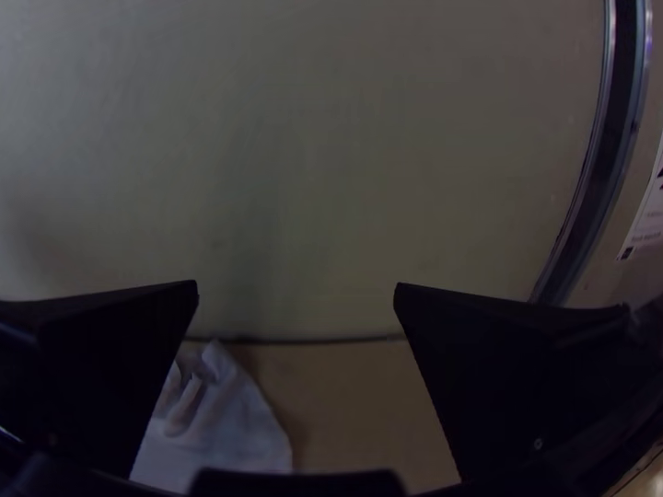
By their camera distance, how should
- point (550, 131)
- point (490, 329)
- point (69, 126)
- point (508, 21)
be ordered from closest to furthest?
point (490, 329) < point (508, 21) < point (69, 126) < point (550, 131)

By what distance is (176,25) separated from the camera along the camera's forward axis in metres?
0.207

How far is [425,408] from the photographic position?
0.382 meters

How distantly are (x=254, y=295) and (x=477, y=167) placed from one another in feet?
1.067

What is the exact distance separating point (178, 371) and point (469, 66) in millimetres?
513

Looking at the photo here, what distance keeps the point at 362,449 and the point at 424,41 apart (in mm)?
453

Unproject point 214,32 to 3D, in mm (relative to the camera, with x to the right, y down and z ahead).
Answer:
(-100, -190, 218)

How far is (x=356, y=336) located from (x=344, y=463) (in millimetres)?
207

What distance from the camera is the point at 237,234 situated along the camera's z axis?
358 millimetres

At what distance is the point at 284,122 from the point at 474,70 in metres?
0.198

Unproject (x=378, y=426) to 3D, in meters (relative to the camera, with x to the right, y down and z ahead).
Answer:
(0.067, 0.234, 0.365)

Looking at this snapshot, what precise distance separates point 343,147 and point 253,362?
1.067 feet

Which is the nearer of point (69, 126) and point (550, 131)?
point (69, 126)

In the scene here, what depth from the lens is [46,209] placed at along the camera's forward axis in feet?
1.045

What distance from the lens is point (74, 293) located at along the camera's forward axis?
42.8 cm

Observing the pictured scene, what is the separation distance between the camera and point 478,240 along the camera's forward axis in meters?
0.386

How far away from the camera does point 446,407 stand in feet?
0.256

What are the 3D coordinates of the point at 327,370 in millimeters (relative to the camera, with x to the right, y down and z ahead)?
(-3, 176, 432)

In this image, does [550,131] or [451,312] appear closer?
[451,312]

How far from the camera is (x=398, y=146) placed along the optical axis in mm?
301

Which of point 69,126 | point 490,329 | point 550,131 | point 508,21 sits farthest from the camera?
point 550,131

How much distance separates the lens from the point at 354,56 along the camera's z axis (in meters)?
0.243

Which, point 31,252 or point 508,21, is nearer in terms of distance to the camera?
point 508,21
